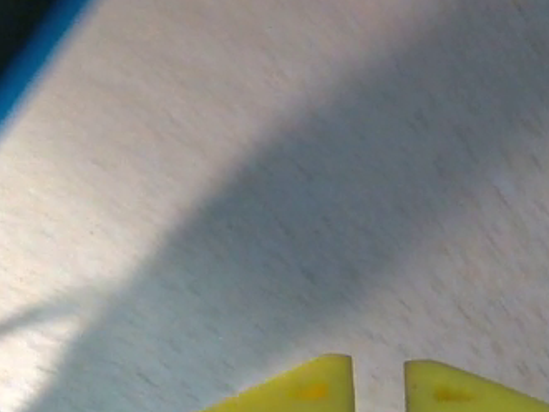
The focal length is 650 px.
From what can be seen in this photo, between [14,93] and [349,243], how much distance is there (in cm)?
42.2

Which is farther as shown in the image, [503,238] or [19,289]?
[19,289]

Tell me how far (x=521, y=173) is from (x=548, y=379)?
0.321ft

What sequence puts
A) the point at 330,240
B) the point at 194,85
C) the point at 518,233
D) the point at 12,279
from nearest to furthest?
the point at 518,233 < the point at 330,240 < the point at 194,85 < the point at 12,279

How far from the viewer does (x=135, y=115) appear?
0.52 meters

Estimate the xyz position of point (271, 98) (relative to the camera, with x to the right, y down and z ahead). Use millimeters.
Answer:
(-2, -71, 432)

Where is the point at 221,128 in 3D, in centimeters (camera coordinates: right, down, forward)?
(-3.5, -5.3, 45.0)

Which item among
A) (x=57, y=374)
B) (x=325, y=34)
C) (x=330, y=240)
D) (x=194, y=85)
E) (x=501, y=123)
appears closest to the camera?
(x=501, y=123)

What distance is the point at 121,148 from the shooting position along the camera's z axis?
50.8cm

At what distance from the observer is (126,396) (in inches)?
16.13

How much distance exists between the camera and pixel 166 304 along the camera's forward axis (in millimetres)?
419

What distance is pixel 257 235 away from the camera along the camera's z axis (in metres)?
0.40

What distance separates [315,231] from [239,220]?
0.192 ft

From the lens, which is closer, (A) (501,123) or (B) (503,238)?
(B) (503,238)

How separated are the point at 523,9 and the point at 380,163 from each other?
0.12m

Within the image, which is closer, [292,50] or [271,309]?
[271,309]

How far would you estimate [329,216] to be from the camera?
368 mm

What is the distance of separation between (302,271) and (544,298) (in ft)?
0.44

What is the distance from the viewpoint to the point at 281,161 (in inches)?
15.98

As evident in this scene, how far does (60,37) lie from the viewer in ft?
2.08

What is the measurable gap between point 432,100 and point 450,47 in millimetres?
35

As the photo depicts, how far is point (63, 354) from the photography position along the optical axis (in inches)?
18.02

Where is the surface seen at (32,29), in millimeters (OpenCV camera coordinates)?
(-240, -178, 679)
